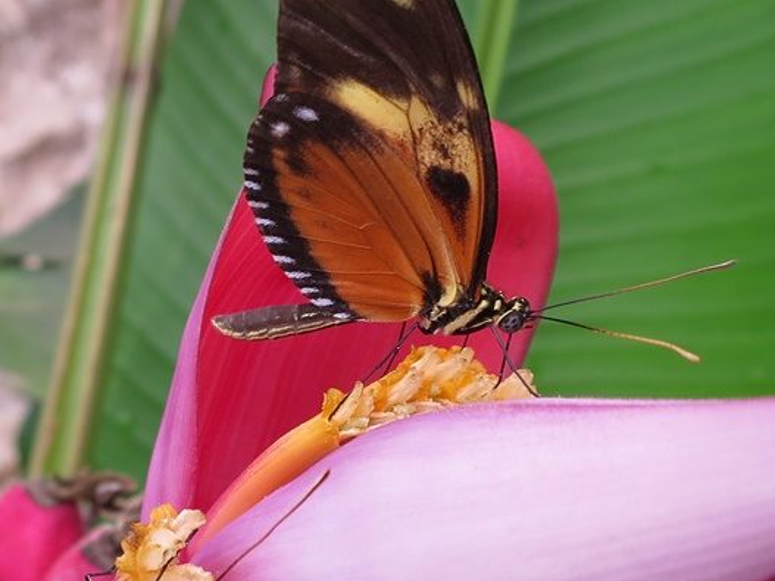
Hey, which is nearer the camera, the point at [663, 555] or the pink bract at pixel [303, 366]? The point at [663, 555].
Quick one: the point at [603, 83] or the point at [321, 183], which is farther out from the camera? The point at [603, 83].
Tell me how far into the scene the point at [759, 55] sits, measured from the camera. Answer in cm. 19.7 cm.
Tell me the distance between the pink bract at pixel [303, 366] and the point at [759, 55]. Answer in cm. 8.6 cm.
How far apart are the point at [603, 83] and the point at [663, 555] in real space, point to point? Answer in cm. 11.4 cm.
